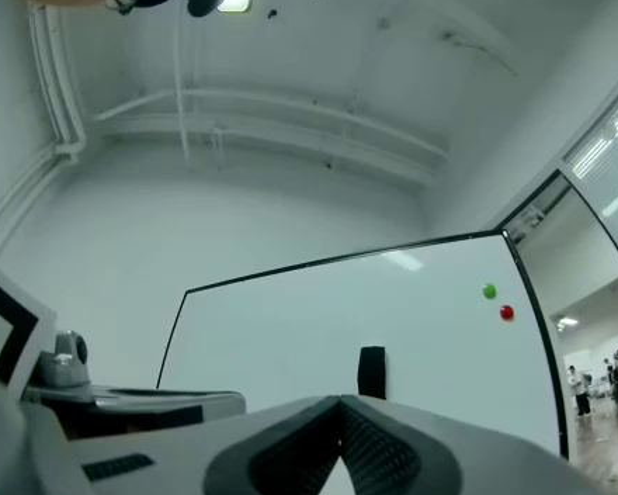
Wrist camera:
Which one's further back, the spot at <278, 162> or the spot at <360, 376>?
From the camera's viewpoint, the farther of the spot at <278, 162> and the spot at <360, 376> is the spot at <278, 162>.
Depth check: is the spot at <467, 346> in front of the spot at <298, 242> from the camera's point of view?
yes
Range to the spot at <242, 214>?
The scene depth at the spot at <242, 214> is 169.6 cm.
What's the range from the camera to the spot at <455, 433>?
In this image, the depth of the spot at <455, 433> is roughly 4.3 cm.
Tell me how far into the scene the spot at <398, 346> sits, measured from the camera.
In camera coordinates, the spot at <398, 346> has a depth of 37.3 cm.
